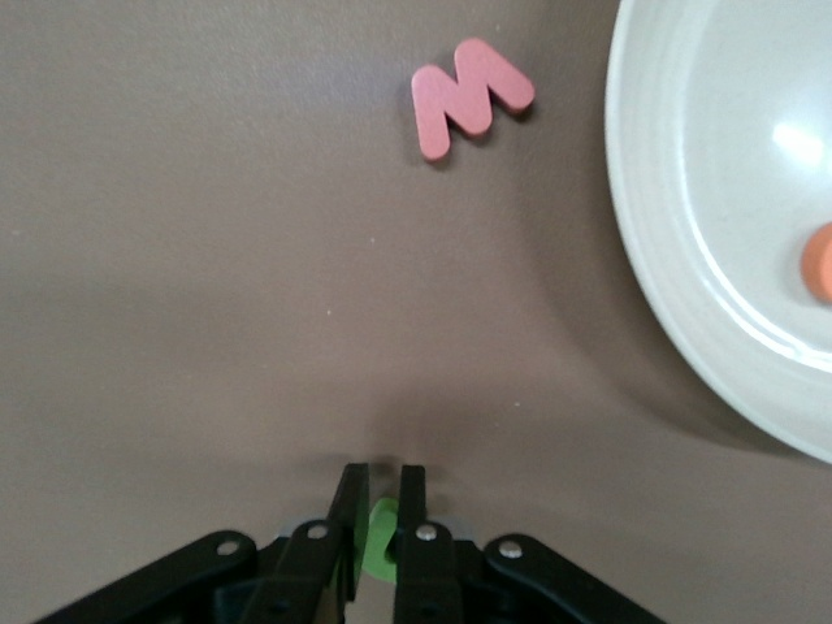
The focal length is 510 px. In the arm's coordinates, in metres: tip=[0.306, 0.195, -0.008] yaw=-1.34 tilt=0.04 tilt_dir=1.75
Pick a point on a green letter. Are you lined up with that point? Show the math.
Green letter: at (381, 541)
Spot straight below the gripper: (386, 494)
Gap right in the picture ≈ -0.001 m
Gap up in the picture ≈ -0.014 m
Picture right, in the arm's axes = (cos(yaw), sin(yaw)) = (cos(-1.34), sin(-1.34)) = (0.229, -0.973)
Picture up, in the arm's axes = (-sin(yaw), cos(yaw)) = (0.973, 0.229)
Move = gap right × picture right + gap up × picture up = -0.001 × (0.229, -0.973) + (-0.014) × (0.973, 0.229) = (-0.014, -0.002) m
Target = tip + move = (0.306, 0.195) + (-0.014, -0.002) = (0.292, 0.193) m
Length of the move = √((-0.014)² + (-0.002)²) = 0.014 m
Lined up (within 0.02 m)? 0.014 < 0.02, so yes
